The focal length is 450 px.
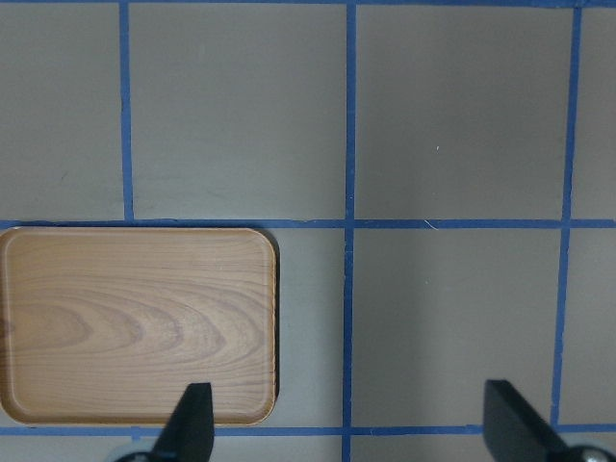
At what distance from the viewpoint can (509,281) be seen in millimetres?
506

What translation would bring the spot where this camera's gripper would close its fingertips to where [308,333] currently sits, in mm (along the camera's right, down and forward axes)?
(-15, 57, 347)

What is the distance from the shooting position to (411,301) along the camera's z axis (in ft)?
1.66

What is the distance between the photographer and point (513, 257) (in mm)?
503

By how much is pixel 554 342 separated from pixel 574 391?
0.212ft

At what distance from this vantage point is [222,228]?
0.49 m

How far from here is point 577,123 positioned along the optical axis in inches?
19.36

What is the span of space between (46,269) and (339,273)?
0.33 m

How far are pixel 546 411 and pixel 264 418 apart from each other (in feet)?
1.07

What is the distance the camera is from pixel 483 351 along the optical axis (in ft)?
1.68

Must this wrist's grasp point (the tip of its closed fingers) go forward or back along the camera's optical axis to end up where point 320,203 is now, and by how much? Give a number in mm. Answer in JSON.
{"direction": "forward", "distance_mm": 335}

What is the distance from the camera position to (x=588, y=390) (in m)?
0.52

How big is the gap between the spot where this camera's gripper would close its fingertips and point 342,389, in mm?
375

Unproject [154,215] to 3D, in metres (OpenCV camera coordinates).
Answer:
(-0.172, -0.019, 0.493)

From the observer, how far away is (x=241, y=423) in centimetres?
50.7

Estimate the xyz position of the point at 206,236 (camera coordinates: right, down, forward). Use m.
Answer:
(-0.115, 0.004, 0.494)

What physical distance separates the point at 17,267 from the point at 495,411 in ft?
1.71

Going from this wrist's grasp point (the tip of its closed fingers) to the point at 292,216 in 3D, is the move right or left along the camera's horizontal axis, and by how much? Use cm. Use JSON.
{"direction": "left", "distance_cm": 3.3}

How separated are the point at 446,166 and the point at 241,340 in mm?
300

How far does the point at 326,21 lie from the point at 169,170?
9.20 inches

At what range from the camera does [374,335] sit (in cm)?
50.9

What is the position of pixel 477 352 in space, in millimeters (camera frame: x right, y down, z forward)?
(192, 138, 512)
